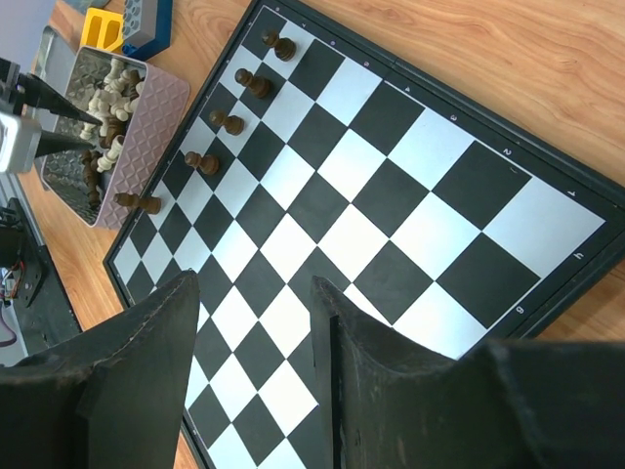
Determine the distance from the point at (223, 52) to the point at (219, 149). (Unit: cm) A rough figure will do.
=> 9 cm
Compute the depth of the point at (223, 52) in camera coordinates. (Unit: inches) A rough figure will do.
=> 14 in
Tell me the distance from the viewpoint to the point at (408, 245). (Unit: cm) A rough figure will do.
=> 25 cm
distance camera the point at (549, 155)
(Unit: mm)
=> 212 mm
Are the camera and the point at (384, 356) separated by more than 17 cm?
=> no
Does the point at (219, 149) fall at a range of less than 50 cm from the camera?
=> yes
